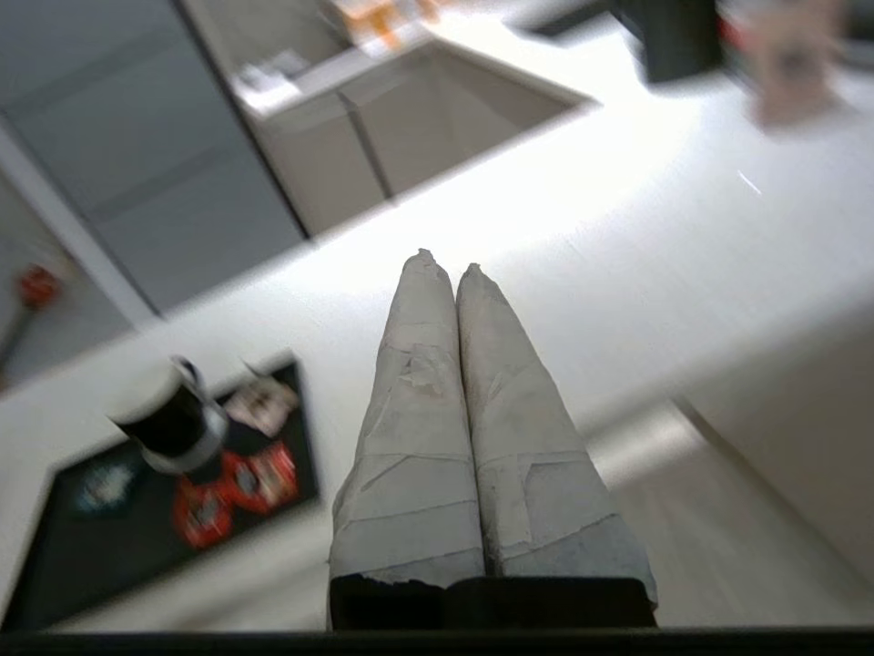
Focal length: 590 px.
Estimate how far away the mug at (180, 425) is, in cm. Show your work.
Physical size ≈ 11.9 cm
Edges: (138, 376), (209, 459)
Size in the image = sqrt((209 - 138)^2 + (459 - 376)^2) = 109 px
Depth = focal length * physical size / size in the image = 590 * 11.9 / 109 = 64.4 cm
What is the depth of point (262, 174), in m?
1.878
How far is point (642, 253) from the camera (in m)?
0.646
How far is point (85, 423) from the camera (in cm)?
79.3
